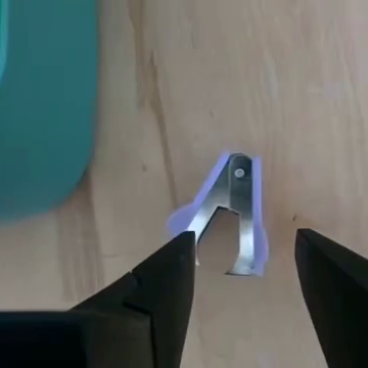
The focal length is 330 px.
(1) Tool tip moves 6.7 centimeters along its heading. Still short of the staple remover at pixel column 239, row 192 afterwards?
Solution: No
